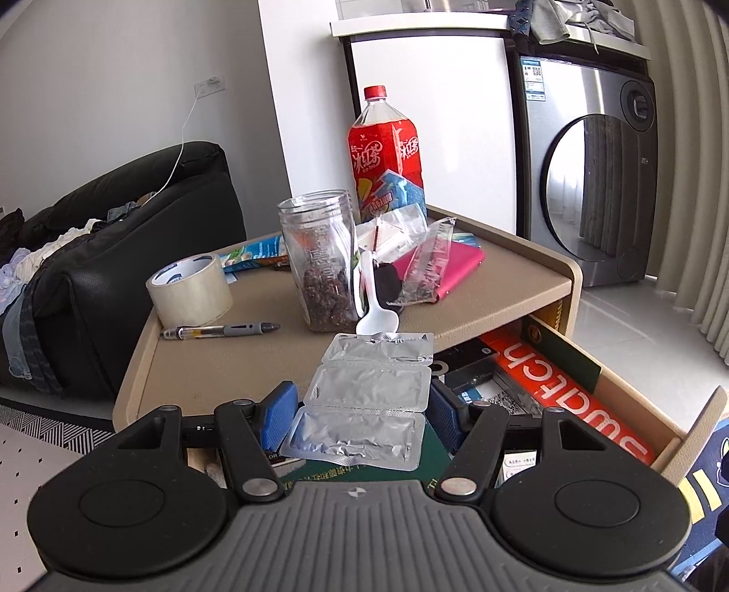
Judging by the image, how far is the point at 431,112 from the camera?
871 millimetres

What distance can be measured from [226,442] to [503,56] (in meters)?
1.13

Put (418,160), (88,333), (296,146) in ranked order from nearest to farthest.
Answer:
1. (418,160)
2. (88,333)
3. (296,146)

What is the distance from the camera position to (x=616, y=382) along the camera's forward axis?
24.3cm

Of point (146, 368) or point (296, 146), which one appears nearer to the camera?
point (146, 368)

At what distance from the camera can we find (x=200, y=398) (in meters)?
0.23

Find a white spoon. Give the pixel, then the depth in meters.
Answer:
(376, 314), 0.277 meters

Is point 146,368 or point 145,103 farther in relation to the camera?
point 145,103

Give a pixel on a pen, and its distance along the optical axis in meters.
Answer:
[223, 330], 0.302 meters

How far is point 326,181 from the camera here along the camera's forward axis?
3.616 ft

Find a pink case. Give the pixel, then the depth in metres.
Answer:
(451, 269), 0.321 metres

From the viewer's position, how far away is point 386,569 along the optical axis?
40mm

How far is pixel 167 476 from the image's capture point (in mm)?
57

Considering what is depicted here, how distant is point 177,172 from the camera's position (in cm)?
116.9

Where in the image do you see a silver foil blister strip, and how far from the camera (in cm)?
[372, 392], 13.3 cm

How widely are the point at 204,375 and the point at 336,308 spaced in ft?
0.41

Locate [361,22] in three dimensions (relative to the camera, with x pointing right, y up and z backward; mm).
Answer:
(5, 815, -731)

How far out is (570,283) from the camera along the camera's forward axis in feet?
0.98

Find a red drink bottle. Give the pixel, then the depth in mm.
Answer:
(387, 155), 403 mm

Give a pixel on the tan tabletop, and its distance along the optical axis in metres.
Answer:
(255, 346), 0.285 metres

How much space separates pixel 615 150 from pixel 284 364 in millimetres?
1192

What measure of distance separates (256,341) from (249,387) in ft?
0.20

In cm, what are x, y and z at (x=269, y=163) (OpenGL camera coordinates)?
(-44.0, 69.0, -151.8)
